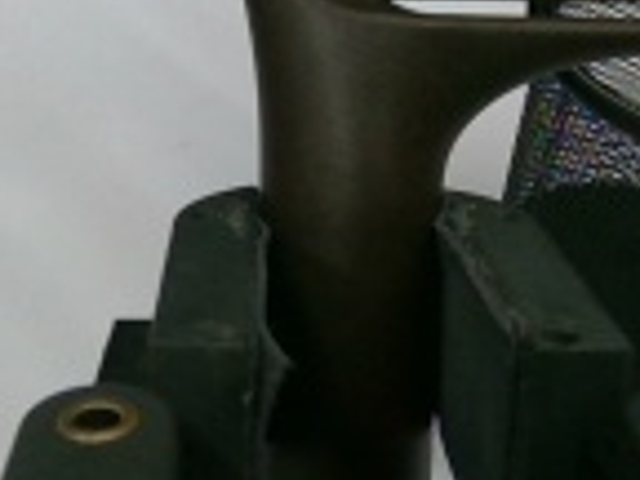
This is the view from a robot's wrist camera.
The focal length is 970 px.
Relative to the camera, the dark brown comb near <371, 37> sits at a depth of 3.2 in.
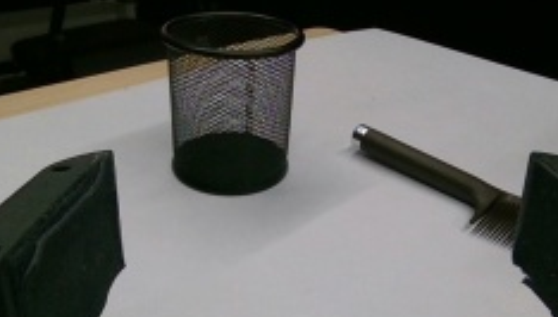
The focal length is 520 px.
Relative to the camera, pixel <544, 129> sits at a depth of 18.4 in.
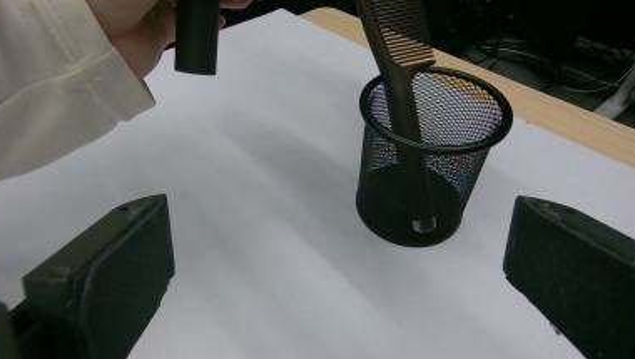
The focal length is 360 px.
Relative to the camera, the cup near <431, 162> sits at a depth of 8.2 in.
